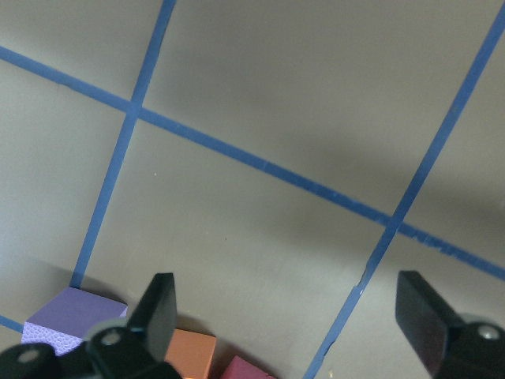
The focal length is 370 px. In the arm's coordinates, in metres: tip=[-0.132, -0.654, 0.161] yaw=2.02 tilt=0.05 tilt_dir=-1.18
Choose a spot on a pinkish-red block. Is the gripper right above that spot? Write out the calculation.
Pinkish-red block: at (239, 366)
Where the gripper would land: (285, 195)
Gap right in the picture ≈ -0.043 m
Gap up in the picture ≈ -0.160 m
Picture right, in the arm's axes = (cos(yaw), sin(yaw)) = (cos(2.02), sin(2.02)) = (-0.434, 0.901)
Picture up, in the arm's axes = (-sin(yaw), cos(yaw)) = (-0.901, -0.434)
Move = gap right * picture right + gap up * picture up = -0.043 * (-0.434, 0.901) + (-0.160) * (-0.901, -0.434) = (0.163, 0.031) m
New position = tip + move = (-0.132, -0.654) + (0.163, 0.031) = (0.031, -0.623) m
Distance to move = sqrt(0.163^2 + 0.031^2) = 0.166 m
Lined up (within 0.02 m)? 0.166 >= 0.02, so no
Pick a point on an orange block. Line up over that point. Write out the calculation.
Orange block: at (190, 351)
Where the gripper would land: (285, 195)
Gap right in the picture ≈ -0.082 m
Gap up in the picture ≈ -0.134 m
Picture right, in the arm's axes = (cos(yaw), sin(yaw)) = (cos(2.02), sin(2.02)) = (-0.434, 0.901)
Picture up, in the arm's axes = (-sin(yaw), cos(yaw)) = (-0.901, -0.434)
Move = gap right * picture right + gap up * picture up = -0.082 * (-0.434, 0.901) + (-0.134) * (-0.901, -0.434) = (0.156, -0.016) m
New position = tip + move = (-0.132, -0.654) + (0.156, -0.016) = (0.024, -0.670) m
Distance to move = sqrt(0.156^2 + (-0.016)^2) = 0.157 m
Lined up before moving (within 0.02 m)? 0.157 >= 0.02, so no
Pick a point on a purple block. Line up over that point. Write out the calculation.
Purple block: at (60, 324)
Where the gripper would land: (285, 195)
Gap right in the picture ≈ -0.177 m
Gap up in the picture ≈ -0.091 m
Picture right, in the arm's axes = (cos(yaw), sin(yaw)) = (cos(2.02), sin(2.02)) = (-0.434, 0.901)
Picture up, in the arm's axes = (-sin(yaw), cos(yaw)) = (-0.901, -0.434)
Move = gap right * picture right + gap up * picture up = -0.177 * (-0.434, 0.901) + (-0.091) * (-0.901, -0.434) = (0.159, -0.120) m
New position = tip + move = (-0.132, -0.654) + (0.159, -0.120) = (0.027, -0.774) m
Distance to move = sqrt(0.159^2 + (-0.120)^2) = 0.199 m
Lined up before moving (within 0.02 m)? 0.199 >= 0.02, so no
